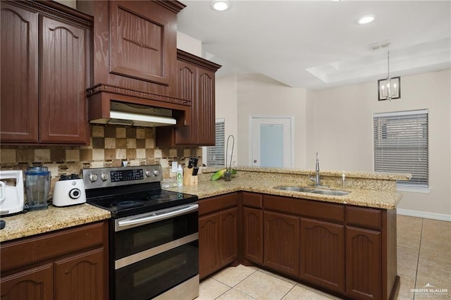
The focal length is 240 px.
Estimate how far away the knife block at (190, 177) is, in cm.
269.1
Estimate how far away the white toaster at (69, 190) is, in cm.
167.0
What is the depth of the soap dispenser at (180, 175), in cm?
264.1
